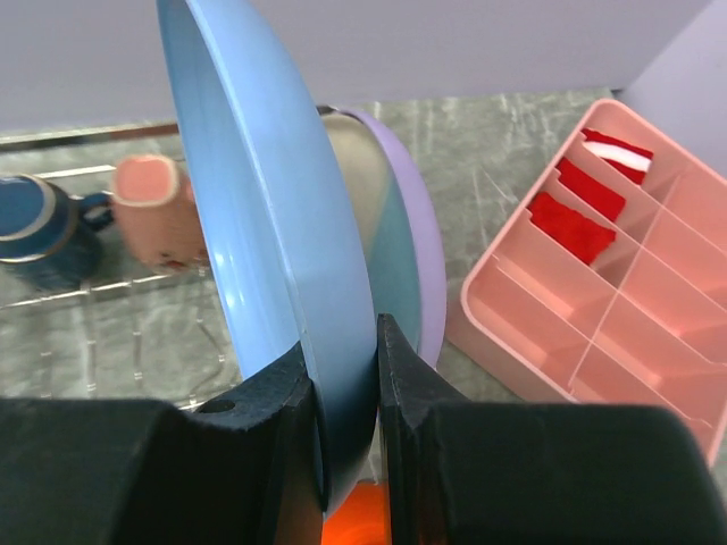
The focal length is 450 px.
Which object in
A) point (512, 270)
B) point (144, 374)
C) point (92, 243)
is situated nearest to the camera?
point (92, 243)

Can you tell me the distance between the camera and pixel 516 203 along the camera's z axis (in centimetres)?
49.4

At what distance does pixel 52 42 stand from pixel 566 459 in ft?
1.500

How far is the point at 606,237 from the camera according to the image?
40.6 centimetres

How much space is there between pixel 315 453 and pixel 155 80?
1.387 feet

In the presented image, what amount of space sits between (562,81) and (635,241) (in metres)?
0.249

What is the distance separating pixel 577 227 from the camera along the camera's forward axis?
0.410 m

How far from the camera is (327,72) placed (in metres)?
0.449

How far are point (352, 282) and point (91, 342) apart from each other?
0.352 meters

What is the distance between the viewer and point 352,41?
0.421 m

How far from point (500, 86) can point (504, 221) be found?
0.178 metres

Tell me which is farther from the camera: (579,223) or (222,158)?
(579,223)

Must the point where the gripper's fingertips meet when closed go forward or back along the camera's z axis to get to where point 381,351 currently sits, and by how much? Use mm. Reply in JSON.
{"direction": "back", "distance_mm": 41}

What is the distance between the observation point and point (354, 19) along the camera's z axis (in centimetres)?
39.8

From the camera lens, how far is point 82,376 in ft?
1.157

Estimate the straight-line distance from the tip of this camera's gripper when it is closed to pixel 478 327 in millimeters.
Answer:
213

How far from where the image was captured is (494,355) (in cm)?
36.6

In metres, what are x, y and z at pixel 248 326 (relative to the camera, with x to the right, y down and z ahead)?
(-0.065, 0.030, 0.235)

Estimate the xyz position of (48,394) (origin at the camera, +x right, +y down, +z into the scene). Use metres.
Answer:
(-0.252, 0.097, 0.344)

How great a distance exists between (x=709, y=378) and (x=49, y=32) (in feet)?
2.019

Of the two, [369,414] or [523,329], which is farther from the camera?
[523,329]

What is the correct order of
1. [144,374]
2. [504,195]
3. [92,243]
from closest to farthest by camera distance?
1. [92,243]
2. [144,374]
3. [504,195]

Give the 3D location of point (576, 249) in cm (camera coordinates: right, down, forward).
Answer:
(18.6, -1.9, 40.5)

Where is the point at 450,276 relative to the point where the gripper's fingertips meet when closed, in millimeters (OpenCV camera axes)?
(83, -12, 298)

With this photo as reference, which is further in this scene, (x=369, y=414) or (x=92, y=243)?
(x=92, y=243)

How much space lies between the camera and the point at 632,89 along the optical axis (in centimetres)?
59.5

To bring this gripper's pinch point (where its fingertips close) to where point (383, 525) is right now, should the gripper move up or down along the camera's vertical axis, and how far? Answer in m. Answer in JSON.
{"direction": "down", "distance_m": 0.150}
